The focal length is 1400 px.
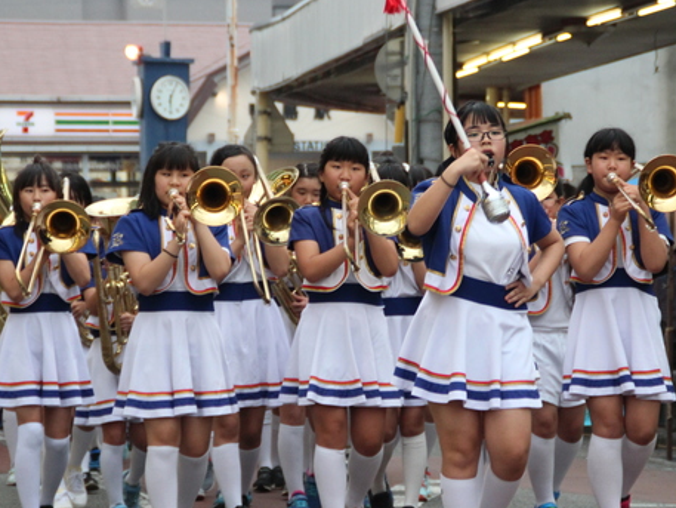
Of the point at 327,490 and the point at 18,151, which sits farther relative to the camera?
the point at 18,151

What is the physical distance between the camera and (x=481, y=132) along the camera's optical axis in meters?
5.85

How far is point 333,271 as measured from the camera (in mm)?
6936

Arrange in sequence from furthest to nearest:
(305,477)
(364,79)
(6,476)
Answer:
(364,79) → (6,476) → (305,477)

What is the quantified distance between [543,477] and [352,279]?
1.59m

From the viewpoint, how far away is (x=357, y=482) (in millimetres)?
7168

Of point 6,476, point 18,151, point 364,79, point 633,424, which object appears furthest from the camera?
point 18,151

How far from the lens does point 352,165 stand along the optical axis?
6.94m

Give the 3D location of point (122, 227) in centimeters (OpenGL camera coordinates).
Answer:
(-102, 13, -664)

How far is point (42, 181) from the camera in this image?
7412 mm

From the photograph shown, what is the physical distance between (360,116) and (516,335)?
121 feet

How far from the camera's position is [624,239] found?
269 inches

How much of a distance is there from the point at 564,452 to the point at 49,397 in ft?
9.38

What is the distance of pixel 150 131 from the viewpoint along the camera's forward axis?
29065mm

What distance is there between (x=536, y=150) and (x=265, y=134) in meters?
17.1

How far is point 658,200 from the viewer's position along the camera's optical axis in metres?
6.85

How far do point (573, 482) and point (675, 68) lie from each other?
49.7 feet

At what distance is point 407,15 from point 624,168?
1657 mm

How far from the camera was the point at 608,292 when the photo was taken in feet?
22.7

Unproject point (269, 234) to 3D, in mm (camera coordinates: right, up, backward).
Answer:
(-358, 101, -7371)

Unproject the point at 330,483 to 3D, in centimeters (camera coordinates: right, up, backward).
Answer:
(-4, -111, -677)

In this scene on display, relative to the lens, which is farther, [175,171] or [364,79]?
[364,79]

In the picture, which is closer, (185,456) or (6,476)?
(185,456)
